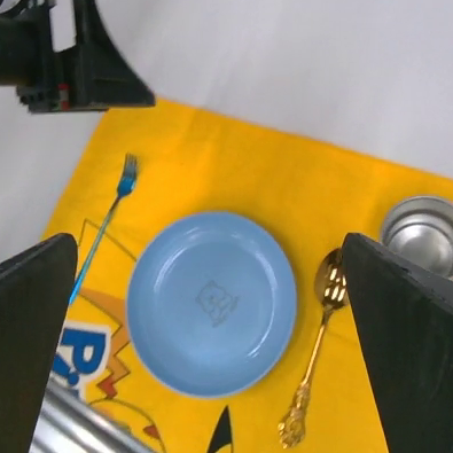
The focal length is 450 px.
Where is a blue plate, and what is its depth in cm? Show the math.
Location: (212, 283)
Opposite edges: (211, 212), (211, 396)
Apparent size = 396 − 212 = 184 px
Real size ≈ 19.6 cm
Depth = focal length × real size ÷ apparent size = 450 × 19.6 ÷ 184 = 47.9 cm
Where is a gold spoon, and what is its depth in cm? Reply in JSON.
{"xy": [329, 283], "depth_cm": 45.8}
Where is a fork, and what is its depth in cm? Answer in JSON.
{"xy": [129, 178], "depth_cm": 60.5}
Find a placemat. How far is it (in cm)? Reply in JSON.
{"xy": [312, 192], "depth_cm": 51.6}
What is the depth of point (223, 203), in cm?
54.9
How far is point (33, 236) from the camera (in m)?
0.632
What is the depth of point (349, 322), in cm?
45.9
